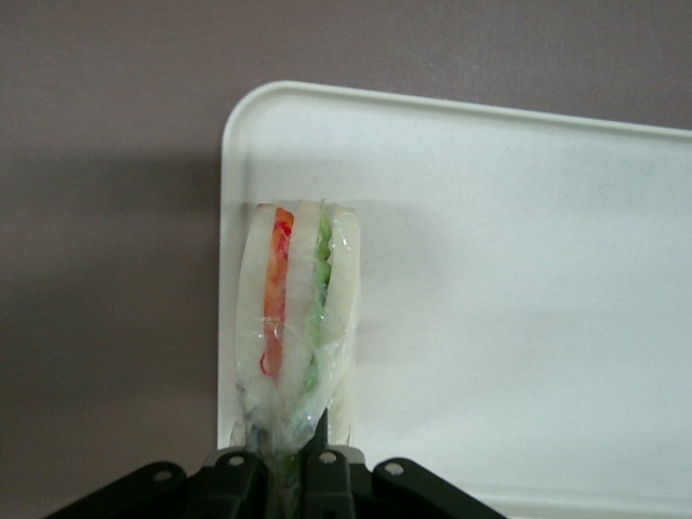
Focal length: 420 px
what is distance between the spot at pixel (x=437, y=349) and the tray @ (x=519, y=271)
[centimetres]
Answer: 7.0 cm
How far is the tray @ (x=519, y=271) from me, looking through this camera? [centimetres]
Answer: 25.3 cm
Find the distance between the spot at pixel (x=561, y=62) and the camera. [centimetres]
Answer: 22.0 cm
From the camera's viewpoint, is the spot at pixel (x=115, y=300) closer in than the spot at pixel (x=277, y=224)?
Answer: nope
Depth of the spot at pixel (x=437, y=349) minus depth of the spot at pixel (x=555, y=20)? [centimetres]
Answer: 5.2 cm
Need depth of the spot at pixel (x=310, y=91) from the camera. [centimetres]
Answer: 22.0 cm
